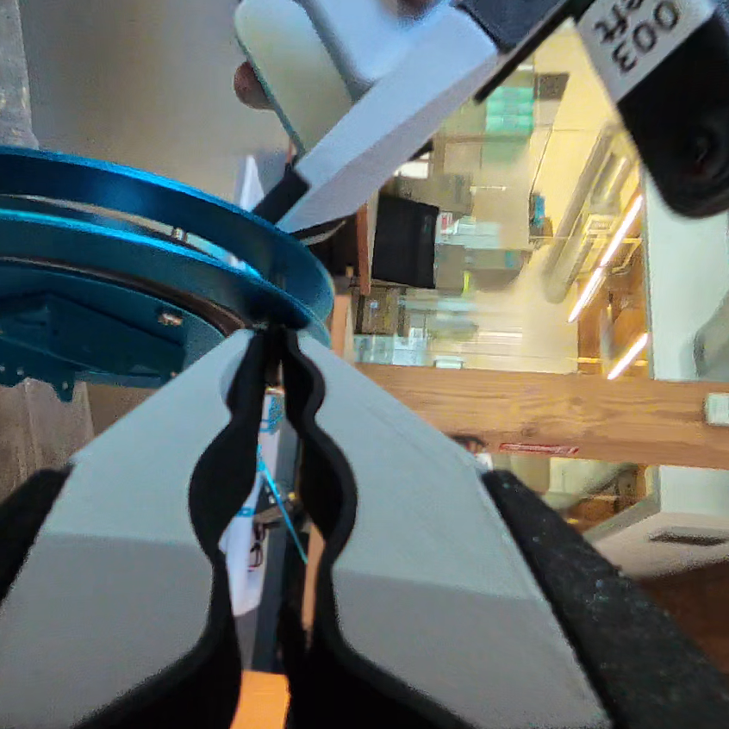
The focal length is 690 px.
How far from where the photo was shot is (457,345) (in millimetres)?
4924

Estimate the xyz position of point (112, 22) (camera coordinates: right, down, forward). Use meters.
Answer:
(-0.112, -0.148, 0.301)

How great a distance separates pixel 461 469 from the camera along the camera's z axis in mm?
97

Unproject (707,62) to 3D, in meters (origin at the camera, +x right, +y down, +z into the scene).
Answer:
(0.097, -0.087, 0.224)

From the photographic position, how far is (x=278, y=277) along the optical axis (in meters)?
0.14

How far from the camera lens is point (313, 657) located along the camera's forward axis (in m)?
0.08

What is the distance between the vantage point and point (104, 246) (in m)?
0.12

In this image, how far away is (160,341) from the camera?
0.491 feet

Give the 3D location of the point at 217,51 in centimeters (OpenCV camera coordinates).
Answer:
(-9.9, -20.1, 45.4)

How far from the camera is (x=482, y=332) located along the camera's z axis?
4978 millimetres

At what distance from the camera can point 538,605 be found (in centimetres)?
7.7

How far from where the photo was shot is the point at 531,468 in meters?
4.37
